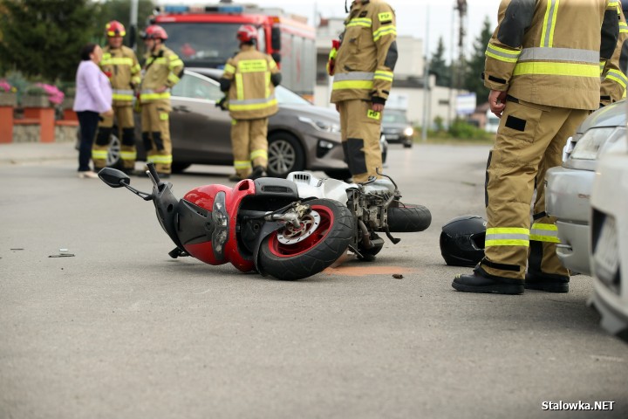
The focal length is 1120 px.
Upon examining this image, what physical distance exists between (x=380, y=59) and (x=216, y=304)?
4.47 m

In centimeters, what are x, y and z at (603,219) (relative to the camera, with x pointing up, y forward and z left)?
(-3, 356, -91)

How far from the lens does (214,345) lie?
4605 mm

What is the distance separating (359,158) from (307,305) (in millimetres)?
4070

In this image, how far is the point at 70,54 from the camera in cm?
3562

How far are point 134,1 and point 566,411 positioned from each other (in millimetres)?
28587

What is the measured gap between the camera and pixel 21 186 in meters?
14.1

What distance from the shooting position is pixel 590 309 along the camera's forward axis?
223 inches

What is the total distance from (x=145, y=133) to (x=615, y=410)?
12607 mm

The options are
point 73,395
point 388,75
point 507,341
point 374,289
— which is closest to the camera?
point 73,395

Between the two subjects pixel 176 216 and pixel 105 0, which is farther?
pixel 105 0

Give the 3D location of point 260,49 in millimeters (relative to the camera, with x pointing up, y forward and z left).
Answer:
(2808, 19734, 941)

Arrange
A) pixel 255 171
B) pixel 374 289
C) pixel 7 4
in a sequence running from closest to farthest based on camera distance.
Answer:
pixel 374 289, pixel 255 171, pixel 7 4

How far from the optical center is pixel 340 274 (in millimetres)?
6855

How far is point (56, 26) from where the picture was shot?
35.4 meters

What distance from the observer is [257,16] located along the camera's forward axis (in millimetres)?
20094

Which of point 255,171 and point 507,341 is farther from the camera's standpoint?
point 255,171

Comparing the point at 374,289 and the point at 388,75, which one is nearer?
the point at 374,289

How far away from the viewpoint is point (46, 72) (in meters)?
35.7

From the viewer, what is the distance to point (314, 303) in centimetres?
563

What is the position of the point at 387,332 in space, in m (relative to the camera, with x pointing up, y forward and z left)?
(-0.53, 4.91, -0.32)

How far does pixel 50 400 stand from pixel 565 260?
2429mm

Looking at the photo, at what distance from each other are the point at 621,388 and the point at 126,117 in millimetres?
12941
